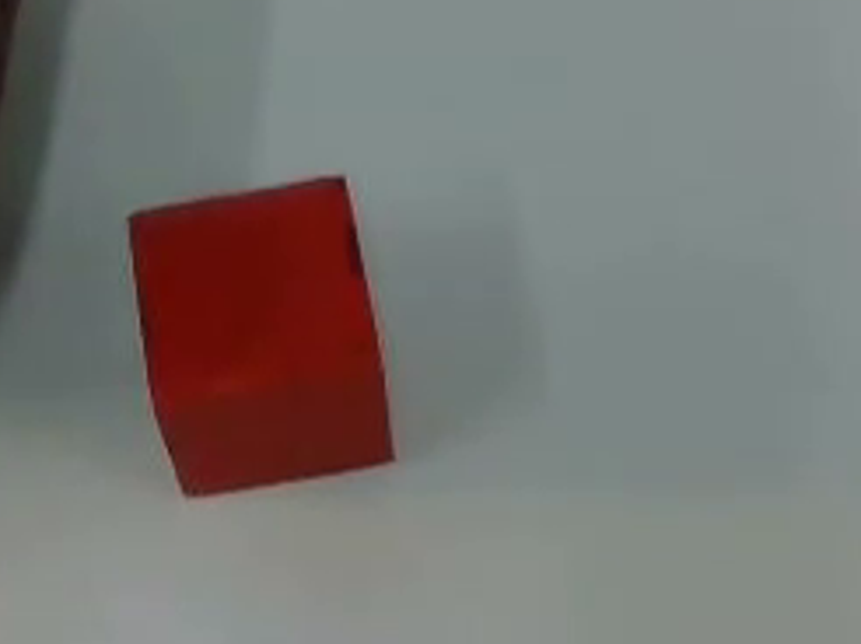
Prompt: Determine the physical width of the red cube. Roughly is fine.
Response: 49mm.

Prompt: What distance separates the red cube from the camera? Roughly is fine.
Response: 450mm.

